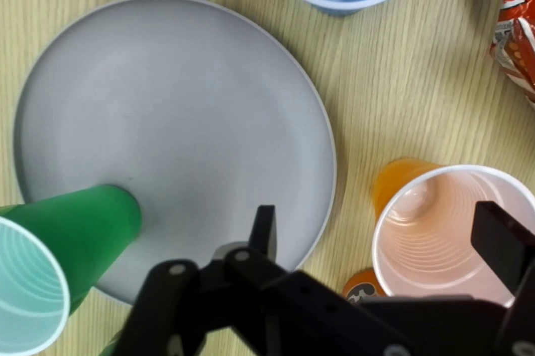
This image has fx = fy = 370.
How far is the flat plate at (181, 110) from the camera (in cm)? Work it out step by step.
Physical size ≈ 26.5 cm
Edges: (17, 175), (325, 111)
Size in pixels = √((325 − 17)² + (175 − 111)²) = 315 px
Distance = focal length × physical size / size in pixels = 370 × 26.5 / 315 = 31.1 cm
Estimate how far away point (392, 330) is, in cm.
7.6
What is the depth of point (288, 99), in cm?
29.9
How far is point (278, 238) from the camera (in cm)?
32.6
